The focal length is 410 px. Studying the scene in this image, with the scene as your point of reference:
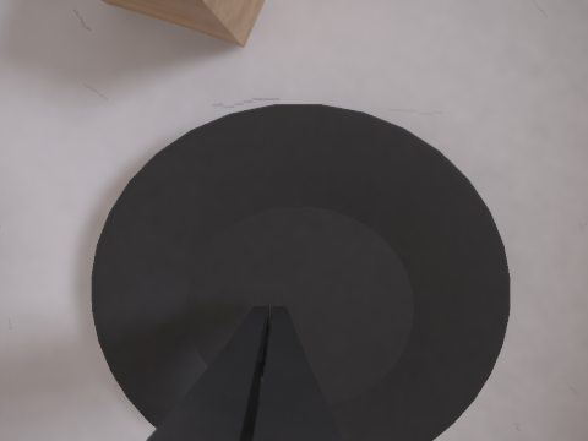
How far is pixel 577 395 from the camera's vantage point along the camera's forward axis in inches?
6.13

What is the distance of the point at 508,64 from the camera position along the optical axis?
0.405 ft

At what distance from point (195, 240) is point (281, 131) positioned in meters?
0.048

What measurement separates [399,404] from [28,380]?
0.579 ft

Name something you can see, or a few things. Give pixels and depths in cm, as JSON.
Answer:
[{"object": "plate", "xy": [317, 248], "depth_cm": 13.7}]

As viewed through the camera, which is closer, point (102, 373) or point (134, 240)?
point (134, 240)

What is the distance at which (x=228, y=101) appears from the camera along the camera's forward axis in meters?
0.131

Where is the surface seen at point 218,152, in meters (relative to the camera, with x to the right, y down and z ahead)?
(-0.023, -0.021, 0.121)

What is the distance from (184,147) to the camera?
11.8 cm

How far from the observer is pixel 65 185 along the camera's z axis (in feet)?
0.458

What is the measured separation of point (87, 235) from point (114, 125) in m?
0.044

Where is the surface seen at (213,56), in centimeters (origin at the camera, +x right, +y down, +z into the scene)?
(-2.7, -5.5, 12.7)

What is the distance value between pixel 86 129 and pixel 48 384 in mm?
126

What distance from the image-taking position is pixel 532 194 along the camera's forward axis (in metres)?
0.134

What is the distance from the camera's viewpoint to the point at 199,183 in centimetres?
12.5

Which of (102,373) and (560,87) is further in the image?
(102,373)

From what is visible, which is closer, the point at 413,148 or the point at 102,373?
the point at 413,148

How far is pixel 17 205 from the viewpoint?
0.467 feet
